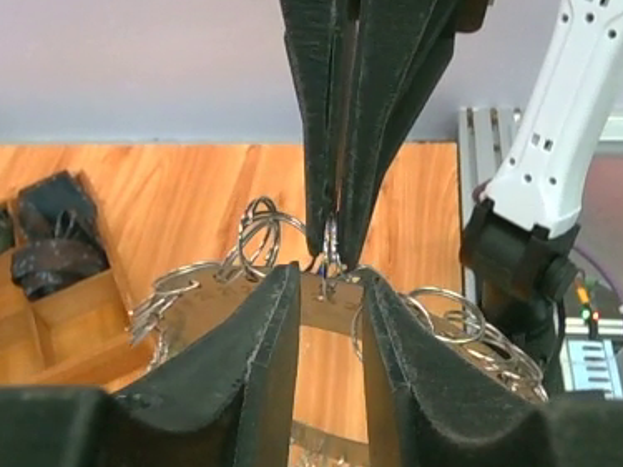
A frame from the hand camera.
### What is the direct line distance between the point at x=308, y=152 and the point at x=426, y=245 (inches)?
It comes to 21.4in.

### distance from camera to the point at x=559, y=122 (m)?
It's roughly 0.454m from the lens.

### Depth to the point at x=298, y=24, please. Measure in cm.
Estimated at 14.6cm.

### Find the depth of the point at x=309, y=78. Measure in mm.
I'd estimate 151mm.

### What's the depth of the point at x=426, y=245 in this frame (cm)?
Roughly 68.7cm from the viewpoint.

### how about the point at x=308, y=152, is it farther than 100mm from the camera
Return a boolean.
True

